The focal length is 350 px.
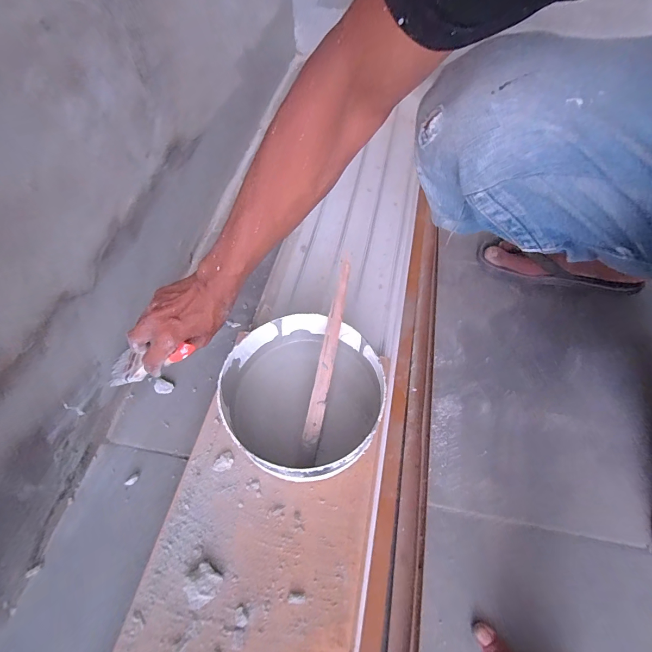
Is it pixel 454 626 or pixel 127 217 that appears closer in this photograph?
pixel 454 626

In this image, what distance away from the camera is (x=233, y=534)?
36.8 centimetres

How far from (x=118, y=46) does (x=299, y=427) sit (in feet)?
1.641

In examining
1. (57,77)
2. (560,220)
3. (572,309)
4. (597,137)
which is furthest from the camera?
(572,309)

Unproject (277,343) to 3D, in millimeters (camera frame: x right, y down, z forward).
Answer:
(-63, 23, 460)

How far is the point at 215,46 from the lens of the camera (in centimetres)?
62.2

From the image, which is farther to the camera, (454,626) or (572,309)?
(572,309)

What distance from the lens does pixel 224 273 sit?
0.368 m

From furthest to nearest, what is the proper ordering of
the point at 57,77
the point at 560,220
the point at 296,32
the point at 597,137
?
1. the point at 296,32
2. the point at 57,77
3. the point at 560,220
4. the point at 597,137

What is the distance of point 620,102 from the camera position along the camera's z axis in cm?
25.1

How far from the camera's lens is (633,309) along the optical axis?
543 mm

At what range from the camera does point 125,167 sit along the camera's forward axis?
45.2 cm

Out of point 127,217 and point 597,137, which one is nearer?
point 597,137

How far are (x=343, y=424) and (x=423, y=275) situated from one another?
0.953 ft

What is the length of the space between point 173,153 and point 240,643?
62.1 cm

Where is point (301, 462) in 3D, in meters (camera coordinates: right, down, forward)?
(-0.029, 0.157, 0.404)

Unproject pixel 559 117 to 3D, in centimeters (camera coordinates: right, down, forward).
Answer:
(16.9, -15.1, 25.4)

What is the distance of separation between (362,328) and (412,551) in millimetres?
277

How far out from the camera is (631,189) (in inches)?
11.00

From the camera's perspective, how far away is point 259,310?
1.776 feet

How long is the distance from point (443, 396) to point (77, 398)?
474 millimetres

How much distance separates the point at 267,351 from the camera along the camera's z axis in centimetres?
45.7

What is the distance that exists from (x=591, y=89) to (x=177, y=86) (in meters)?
0.532
